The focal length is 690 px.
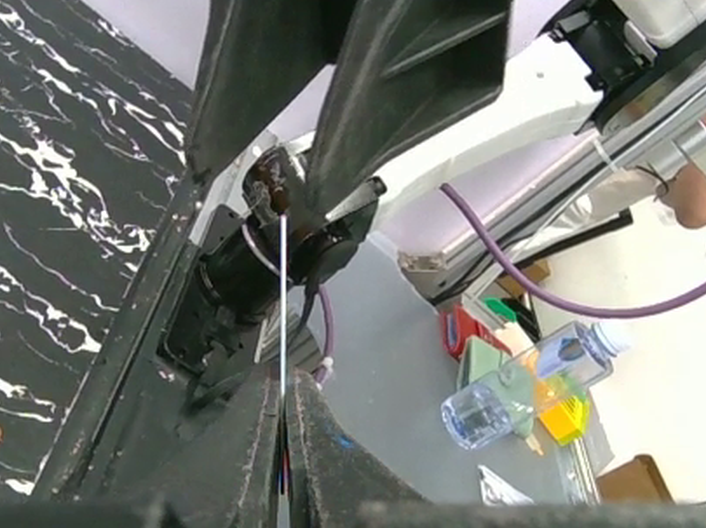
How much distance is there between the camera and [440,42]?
18.8 centimetres

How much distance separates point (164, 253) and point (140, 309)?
6.9 centimetres

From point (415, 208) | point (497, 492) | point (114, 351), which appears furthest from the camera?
point (415, 208)

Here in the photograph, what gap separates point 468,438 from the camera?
66.0cm

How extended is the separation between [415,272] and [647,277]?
2.680 m

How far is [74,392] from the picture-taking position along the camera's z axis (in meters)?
0.371

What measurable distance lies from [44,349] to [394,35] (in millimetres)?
295

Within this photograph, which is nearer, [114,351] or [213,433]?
[213,433]

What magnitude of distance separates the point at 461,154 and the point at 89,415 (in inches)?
11.60

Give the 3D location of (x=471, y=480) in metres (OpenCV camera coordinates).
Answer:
(0.109, 0.200, 0.632)

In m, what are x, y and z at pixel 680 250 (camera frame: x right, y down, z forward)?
(1.448, -0.057, 3.163)

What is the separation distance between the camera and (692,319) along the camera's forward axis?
294.6 centimetres

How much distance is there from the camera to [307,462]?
0.291 feet

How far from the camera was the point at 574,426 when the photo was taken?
81.1 centimetres

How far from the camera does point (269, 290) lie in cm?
50.0

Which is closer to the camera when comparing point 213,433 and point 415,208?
point 213,433

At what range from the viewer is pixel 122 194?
517mm

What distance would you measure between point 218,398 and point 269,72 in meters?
0.300

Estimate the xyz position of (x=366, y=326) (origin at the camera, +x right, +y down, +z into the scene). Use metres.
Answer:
(0.013, 0.062, 0.667)

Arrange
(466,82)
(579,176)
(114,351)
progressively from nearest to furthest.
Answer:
(466,82), (114,351), (579,176)

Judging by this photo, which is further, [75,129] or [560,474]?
[560,474]

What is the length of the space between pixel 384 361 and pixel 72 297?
0.321 metres

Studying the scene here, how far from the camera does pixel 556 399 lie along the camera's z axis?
0.648 meters
